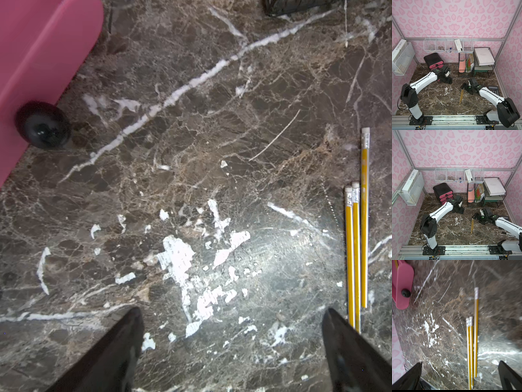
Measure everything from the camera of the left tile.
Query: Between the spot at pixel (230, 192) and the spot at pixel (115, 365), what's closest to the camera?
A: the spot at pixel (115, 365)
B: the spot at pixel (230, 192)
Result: A
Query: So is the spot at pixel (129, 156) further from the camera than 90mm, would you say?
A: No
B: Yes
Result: B
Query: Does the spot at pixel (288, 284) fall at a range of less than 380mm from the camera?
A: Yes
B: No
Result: A
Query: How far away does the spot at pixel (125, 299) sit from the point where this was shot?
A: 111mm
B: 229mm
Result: B
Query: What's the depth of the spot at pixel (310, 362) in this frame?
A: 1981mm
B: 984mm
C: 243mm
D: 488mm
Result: C
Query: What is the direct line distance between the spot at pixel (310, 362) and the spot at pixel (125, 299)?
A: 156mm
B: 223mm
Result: B
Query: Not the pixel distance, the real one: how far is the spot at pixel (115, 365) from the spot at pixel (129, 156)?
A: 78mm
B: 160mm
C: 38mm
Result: B
